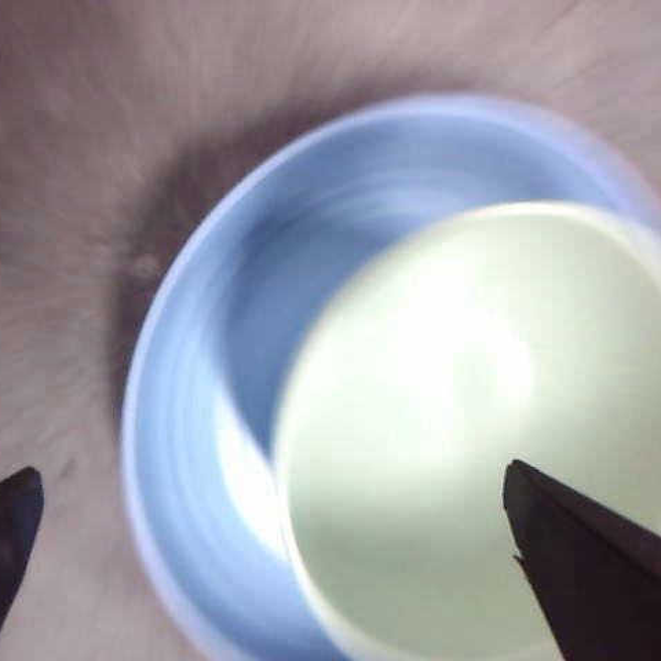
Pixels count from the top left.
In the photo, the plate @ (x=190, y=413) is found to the left of the gripper.
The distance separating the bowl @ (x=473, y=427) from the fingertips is 130 mm.
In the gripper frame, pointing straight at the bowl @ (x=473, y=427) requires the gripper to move down.
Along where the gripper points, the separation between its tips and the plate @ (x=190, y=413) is 74 mm.
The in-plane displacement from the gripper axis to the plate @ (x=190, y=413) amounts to 29 mm to the left and 24 mm down.
